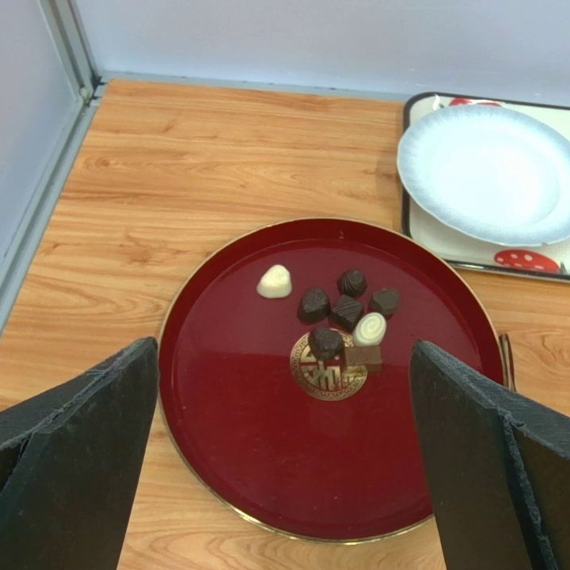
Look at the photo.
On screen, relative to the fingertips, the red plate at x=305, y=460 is lower.
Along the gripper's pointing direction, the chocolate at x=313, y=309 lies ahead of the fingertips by 8 inches.
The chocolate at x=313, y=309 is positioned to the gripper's right.
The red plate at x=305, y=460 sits 12 inches from the gripper's fingertips.
